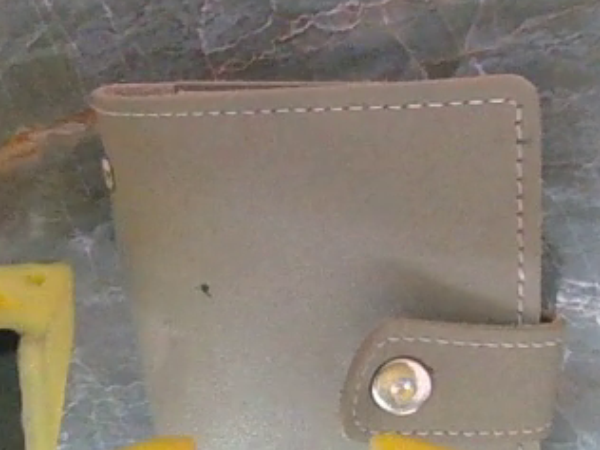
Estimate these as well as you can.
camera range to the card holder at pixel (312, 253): 13 cm
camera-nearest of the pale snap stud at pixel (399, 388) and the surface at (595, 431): the pale snap stud at pixel (399, 388)
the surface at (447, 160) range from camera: 12 cm
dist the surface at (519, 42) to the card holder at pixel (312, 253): 5 cm
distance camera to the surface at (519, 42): 12 cm
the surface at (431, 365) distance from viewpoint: 12 cm
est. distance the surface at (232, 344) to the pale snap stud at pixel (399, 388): 3 cm
